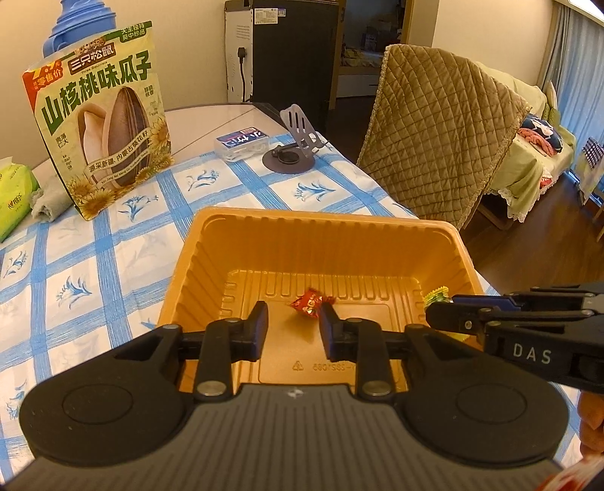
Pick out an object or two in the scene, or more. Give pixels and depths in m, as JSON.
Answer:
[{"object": "red wrapped candy", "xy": [310, 302], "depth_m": 0.259}, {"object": "orange plastic tray", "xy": [378, 223], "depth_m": 0.271}, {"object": "large sunflower seed bag", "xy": [102, 125], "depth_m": 0.297}, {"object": "quilted chair", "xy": [441, 128], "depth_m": 0.637}]

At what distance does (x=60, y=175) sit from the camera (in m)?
0.273

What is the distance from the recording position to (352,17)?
9.550 ft

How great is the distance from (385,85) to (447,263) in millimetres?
651

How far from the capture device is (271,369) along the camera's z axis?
231 millimetres

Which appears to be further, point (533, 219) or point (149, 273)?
point (533, 219)

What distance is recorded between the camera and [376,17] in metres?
3.022

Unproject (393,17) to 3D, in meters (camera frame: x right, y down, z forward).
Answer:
(1.478, -3.308, 3.067)

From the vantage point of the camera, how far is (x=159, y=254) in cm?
31.1

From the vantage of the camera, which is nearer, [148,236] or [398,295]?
[398,295]

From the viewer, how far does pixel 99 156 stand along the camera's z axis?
0.316m

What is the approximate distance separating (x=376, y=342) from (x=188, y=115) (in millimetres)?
680

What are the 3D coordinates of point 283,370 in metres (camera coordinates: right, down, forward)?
(-0.010, 0.117, 0.230)

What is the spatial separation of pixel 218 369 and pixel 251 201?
0.332 meters

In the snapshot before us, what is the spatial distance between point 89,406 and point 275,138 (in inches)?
20.53

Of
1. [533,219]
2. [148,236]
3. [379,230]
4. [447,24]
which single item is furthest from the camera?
[533,219]

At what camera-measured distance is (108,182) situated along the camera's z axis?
0.349 m

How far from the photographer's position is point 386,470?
3.5 cm
